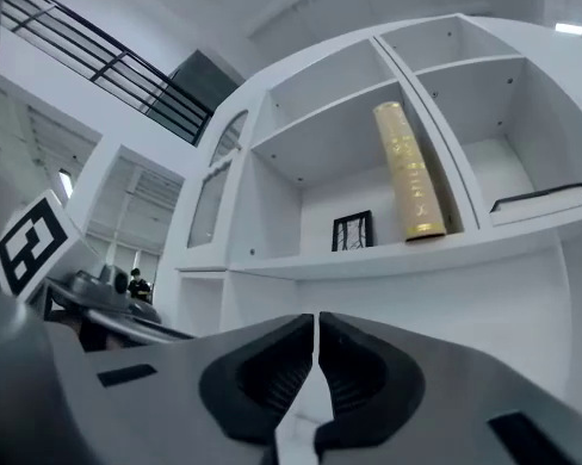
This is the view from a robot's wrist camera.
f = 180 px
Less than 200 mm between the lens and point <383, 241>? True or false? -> false
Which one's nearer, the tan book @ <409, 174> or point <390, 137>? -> tan book @ <409, 174>
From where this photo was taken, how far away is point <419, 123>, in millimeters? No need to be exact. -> 212
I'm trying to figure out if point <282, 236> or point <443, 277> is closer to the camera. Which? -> point <443, 277>
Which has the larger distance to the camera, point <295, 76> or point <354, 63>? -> point <295, 76>
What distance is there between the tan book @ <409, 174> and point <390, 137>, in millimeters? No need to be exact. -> 69
